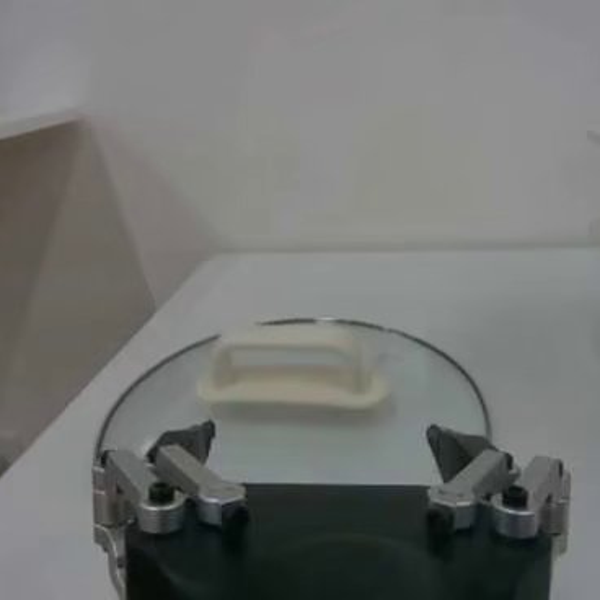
Question: Is the breadth of the white handle at (338, 382) smaller than 20mm? (Y/N)
Answer: N

Question: Compute the real length of the white handle at (338, 382). In mm, please.
Answer: 111mm

Question: Can you measure the lid at (284, 444) to the white handle at (338, 382), in mm?
Answer: 56mm

